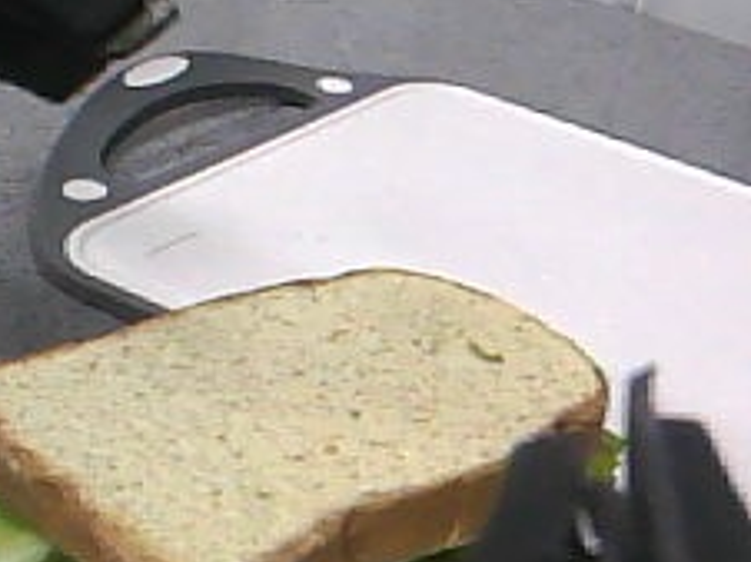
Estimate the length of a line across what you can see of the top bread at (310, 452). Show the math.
Physical span ≈ 13.9 cm
Edges: (43, 533), (596, 366)
Span in pixels = √((596 - 43)² + (533 - 366)²) = 578 px
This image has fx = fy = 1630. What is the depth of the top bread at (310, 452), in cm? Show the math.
Distance from the camera = focal length · physical span / span in pixels = 1630 · 13.9 / 578 = 39.2 cm
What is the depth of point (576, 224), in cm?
63.0
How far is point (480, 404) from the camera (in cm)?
39.5
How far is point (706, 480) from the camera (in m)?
0.103
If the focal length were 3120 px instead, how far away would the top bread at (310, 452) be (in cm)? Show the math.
Distance from the camera = focal length · physical span / span in pixels = 3120 · 13.9 / 578 = 75.0 cm
